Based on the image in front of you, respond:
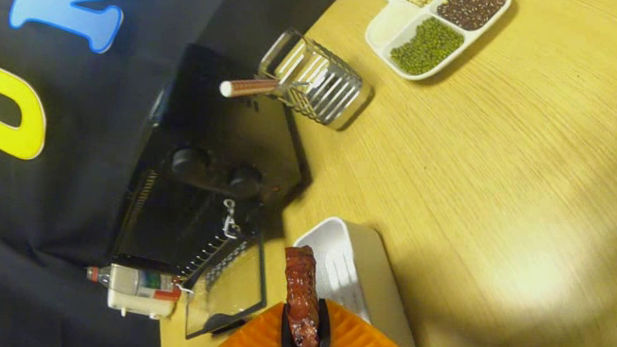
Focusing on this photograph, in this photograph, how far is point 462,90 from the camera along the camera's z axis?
0.758 ft

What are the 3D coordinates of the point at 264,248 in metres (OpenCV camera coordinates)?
(-0.057, 0.109, 0.374)

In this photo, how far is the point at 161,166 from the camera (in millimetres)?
292

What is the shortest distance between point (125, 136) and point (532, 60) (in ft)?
2.46

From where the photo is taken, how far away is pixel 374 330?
0.10 metres

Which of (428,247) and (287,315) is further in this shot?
(428,247)

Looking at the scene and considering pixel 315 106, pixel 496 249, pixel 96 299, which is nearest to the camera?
pixel 496 249

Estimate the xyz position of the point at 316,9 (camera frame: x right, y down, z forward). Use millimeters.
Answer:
(16, -344, 486)

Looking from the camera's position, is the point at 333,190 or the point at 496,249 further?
the point at 333,190

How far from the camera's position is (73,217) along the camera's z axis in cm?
74.5

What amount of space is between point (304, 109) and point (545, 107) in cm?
23.7

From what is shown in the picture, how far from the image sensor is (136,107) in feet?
1.87

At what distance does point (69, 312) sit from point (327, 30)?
1219mm

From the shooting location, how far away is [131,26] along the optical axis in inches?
17.60

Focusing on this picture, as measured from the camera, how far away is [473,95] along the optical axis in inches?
8.68

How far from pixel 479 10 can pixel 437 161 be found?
179mm

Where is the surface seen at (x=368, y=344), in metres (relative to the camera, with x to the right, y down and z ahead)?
(0.022, 0.069, 0.091)

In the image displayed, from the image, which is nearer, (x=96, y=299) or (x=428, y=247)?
(x=428, y=247)

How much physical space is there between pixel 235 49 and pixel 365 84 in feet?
1.09

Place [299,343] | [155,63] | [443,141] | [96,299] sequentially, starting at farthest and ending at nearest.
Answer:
[96,299] > [155,63] > [443,141] > [299,343]

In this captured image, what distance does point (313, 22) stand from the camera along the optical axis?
19.84 inches

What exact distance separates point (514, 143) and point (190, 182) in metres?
0.30

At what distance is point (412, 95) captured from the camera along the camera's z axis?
0.28 metres
